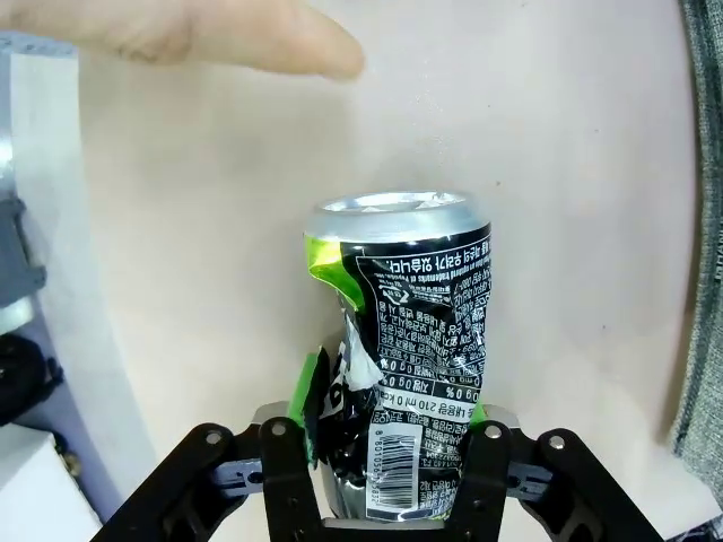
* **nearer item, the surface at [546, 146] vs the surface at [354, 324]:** the surface at [354, 324]
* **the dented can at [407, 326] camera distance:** 10 cm
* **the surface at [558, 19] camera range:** 12 cm
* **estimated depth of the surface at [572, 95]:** 12 cm
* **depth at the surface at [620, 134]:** 13 cm
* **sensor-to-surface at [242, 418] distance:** 17 cm
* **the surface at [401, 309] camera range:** 10 cm
